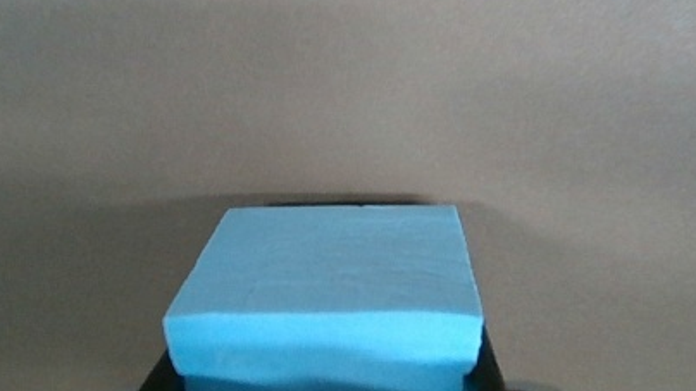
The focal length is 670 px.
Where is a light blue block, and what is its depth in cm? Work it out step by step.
Position in the image: (323, 326)
Endpoints: (173, 360), (474, 360)
Apparent span = 474 - 173 = 301 px
Actual span ≈ 5.8 cm
Depth = focal length · actual span / apparent span = 670 · 5.8 / 301 = 12.9 cm
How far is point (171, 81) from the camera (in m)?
0.188
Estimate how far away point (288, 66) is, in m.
0.187
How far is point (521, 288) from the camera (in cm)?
19.7
